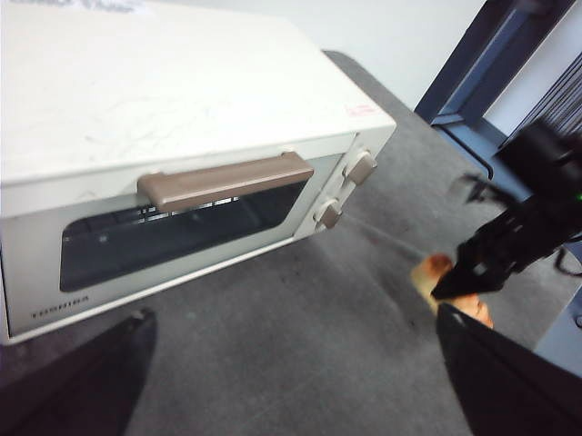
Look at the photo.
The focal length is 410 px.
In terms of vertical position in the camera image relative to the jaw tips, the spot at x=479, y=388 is further down.
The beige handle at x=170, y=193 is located 15.7 cm from the end effector's fingertips.
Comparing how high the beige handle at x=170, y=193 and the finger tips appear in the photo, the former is higher.
